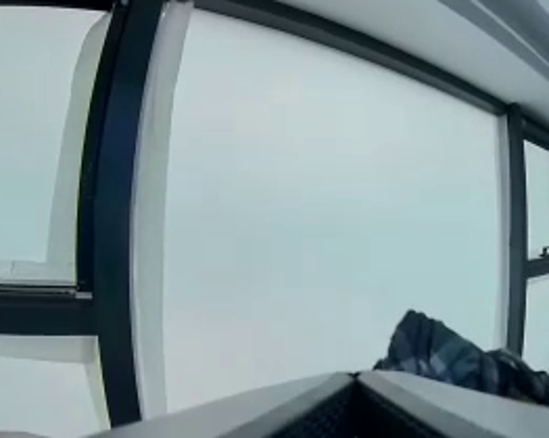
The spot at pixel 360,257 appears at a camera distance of 98.3 centimeters.
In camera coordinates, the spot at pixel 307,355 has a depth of 91.3 centimeters.
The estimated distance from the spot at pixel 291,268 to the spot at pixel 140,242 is 40.8 centimeters.
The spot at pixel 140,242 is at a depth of 77.7 centimeters.
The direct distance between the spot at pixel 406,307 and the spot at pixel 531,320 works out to 101.0 centimeters.
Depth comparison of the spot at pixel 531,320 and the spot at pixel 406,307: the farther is the spot at pixel 531,320.
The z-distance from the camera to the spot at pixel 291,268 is 90.7 centimeters.
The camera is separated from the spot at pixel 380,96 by 103.3 centimeters.
